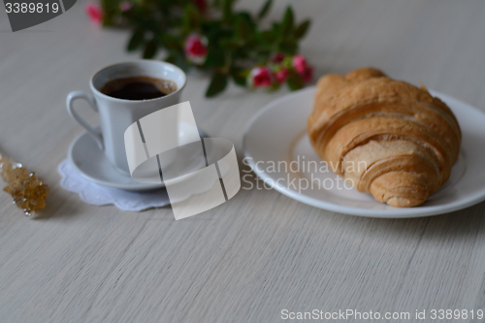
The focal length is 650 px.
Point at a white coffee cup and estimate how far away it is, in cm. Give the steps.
Pixel: (124, 108)
Edge pixels: (92, 136), (169, 63)
Apparent span = √((169 - 92)² + (136 - 63)²) = 106 px
Physical span ≈ 7.5 cm
Depth = focal length · physical span / apparent span = 650 · 7.5 / 106 = 46.0 cm
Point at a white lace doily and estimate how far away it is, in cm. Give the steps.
Pixel: (110, 192)
Edge pixels: (61, 179), (169, 204)
Apparent span = √((169 - 61)² + (204 - 179)²) = 111 px
Physical span ≈ 7.9 cm
Depth = focal length · physical span / apparent span = 650 · 7.9 / 111 = 46.3 cm
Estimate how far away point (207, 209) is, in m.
0.461
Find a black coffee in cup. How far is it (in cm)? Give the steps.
Pixel: (139, 88)
Edge pixels: (101, 89), (176, 87)
Apparent span = √((176 - 101)² + (89 - 87)²) = 75 px
Physical span ≈ 5.5 cm
Depth = focal length · physical span / apparent span = 650 · 5.5 / 75 = 47.7 cm
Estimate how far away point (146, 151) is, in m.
0.461
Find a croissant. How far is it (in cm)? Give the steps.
Pixel: (383, 136)
Edge pixels: (315, 93), (449, 175)
Apparent span = √((449 - 315)² + (175 - 93)²) = 157 px
Physical span ≈ 10.7 cm
Depth = focal length · physical span / apparent span = 650 · 10.7 / 157 = 44.3 cm
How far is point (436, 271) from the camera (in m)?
0.413
